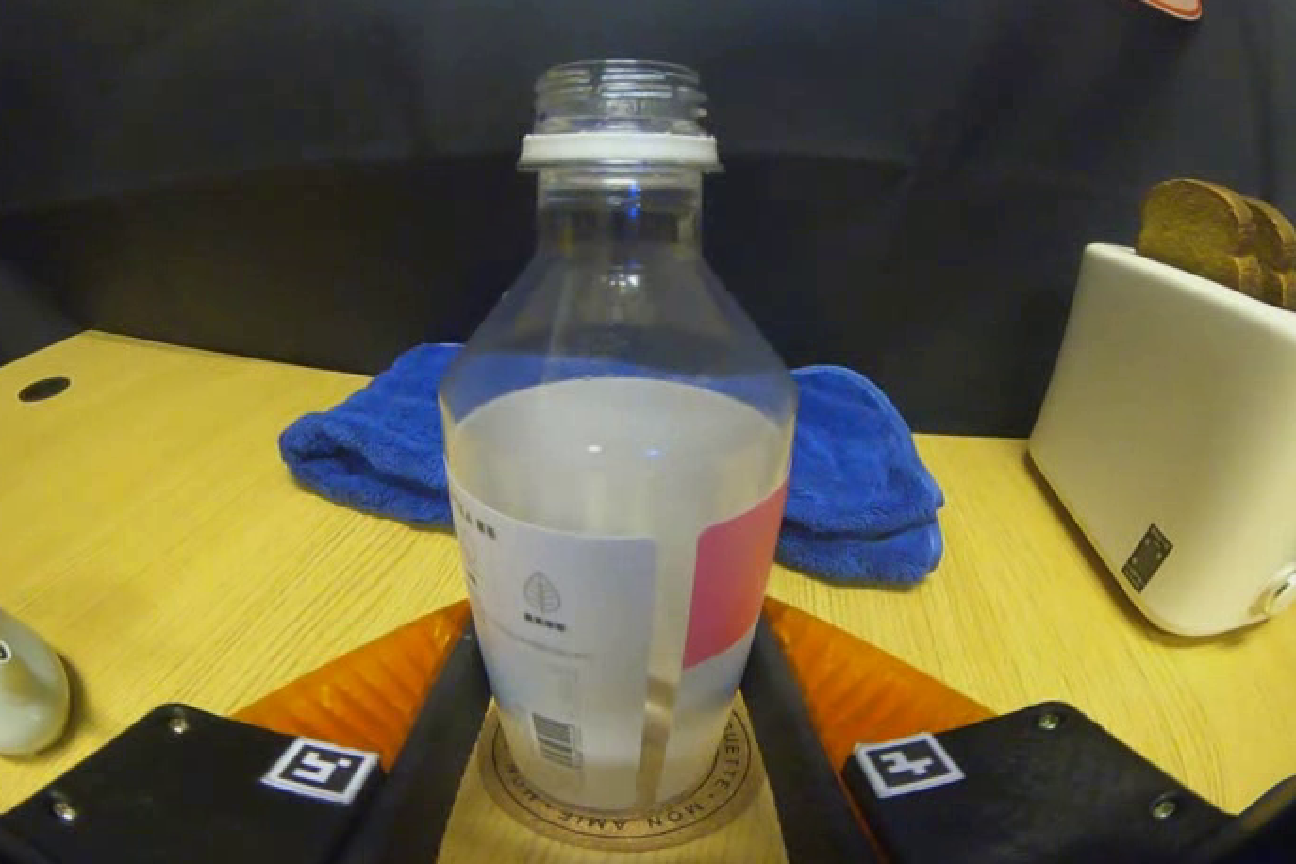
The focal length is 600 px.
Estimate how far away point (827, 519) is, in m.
0.217
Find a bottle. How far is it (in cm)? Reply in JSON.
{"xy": [617, 395], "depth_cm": 7.5}
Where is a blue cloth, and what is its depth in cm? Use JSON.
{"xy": [366, 446], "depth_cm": 26.0}
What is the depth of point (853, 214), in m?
0.309
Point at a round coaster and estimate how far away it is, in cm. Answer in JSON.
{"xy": [727, 781], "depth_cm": 12.2}
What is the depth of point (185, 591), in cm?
18.7
